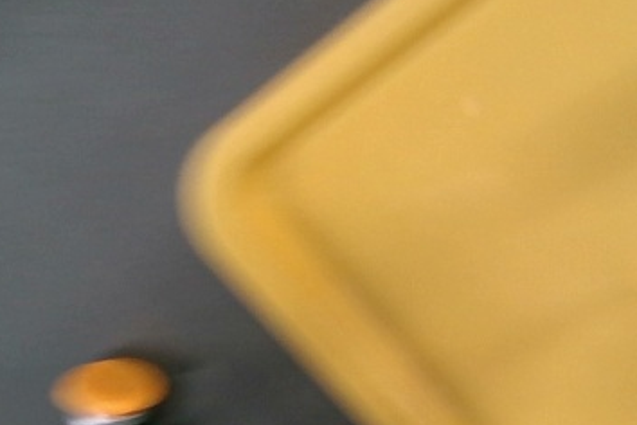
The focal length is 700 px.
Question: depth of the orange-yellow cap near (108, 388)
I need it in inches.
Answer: ~12.4in

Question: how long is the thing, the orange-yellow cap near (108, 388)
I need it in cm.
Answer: ~5.5cm

